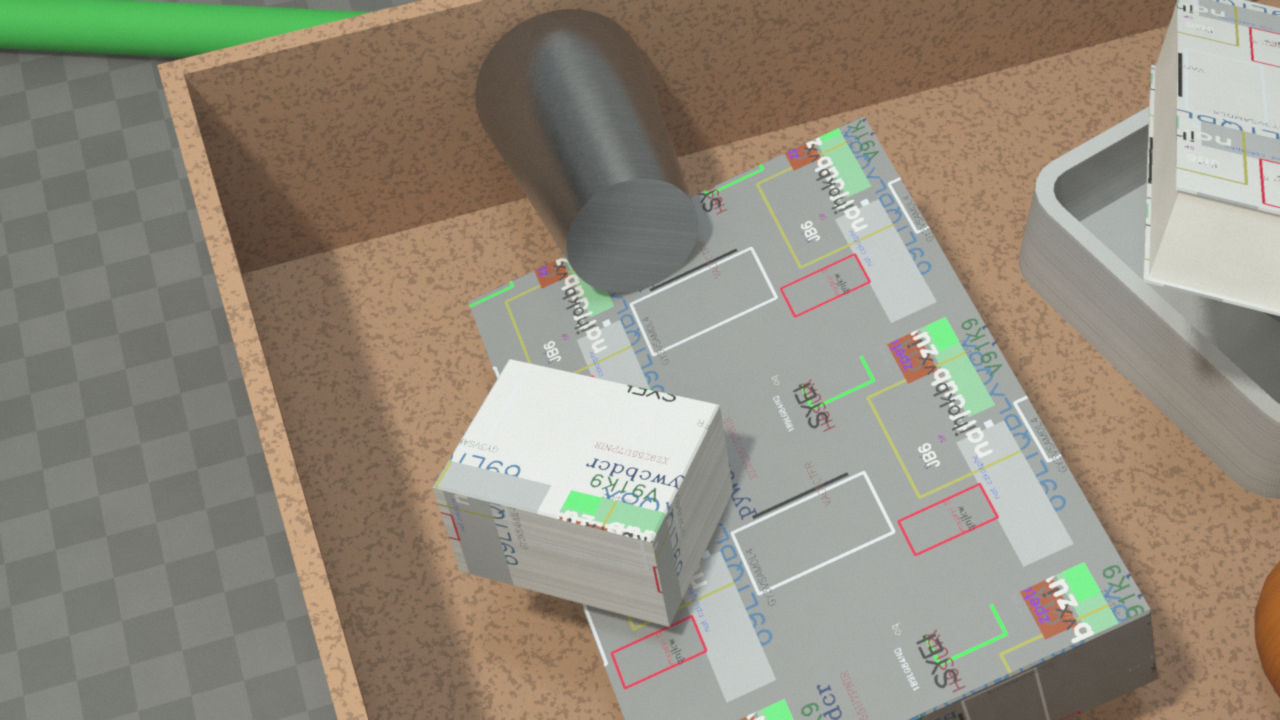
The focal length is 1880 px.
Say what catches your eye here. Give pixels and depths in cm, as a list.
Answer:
- cup [589,147]: 67.2 cm

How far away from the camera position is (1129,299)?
0.72 m

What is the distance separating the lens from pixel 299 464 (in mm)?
732

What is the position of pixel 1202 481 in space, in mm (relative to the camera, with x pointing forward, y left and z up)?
(722, -216, -47)

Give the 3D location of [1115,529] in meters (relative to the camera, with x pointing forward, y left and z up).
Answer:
(0.710, -0.179, -0.064)

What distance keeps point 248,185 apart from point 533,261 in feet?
0.40

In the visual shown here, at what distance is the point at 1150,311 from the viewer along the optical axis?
2.346ft

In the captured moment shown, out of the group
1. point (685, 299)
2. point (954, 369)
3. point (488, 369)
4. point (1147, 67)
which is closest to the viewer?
point (954, 369)

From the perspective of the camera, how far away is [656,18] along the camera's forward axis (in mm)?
755

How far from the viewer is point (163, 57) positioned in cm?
87.1

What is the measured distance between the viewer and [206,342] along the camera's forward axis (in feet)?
2.53

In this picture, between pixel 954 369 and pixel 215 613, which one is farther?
pixel 215 613

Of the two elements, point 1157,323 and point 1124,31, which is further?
point 1124,31

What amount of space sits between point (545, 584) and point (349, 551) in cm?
12.5

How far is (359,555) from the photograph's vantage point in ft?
2.32

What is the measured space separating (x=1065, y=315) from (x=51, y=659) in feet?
1.37

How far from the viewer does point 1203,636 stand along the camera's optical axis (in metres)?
0.68

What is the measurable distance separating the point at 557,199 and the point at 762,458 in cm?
12.0
